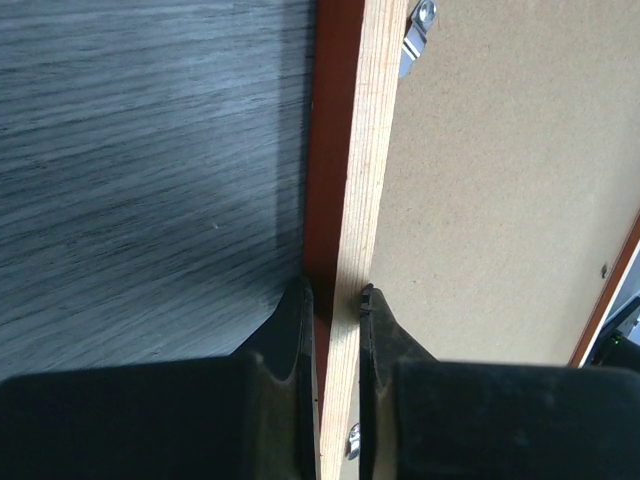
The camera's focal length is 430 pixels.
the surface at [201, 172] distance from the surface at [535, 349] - 0.302m.
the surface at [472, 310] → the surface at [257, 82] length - 0.169m.
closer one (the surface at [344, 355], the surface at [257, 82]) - The surface at [257, 82].
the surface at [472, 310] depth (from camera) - 0.225m.
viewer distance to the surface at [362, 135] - 0.114m.
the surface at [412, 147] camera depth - 0.144m.
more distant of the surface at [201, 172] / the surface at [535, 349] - The surface at [535, 349].
